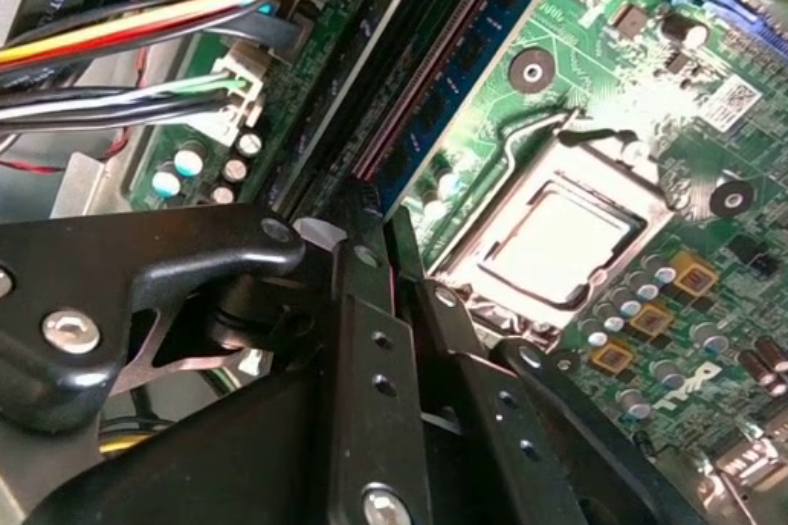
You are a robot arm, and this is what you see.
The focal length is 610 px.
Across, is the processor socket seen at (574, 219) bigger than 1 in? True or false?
true
